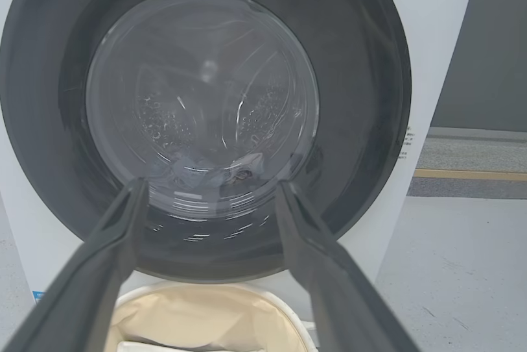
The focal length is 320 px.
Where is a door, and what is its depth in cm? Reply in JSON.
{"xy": [360, 89], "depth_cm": 37.5}
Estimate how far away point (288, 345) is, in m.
0.478
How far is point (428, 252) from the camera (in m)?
0.973
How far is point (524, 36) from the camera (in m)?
1.352
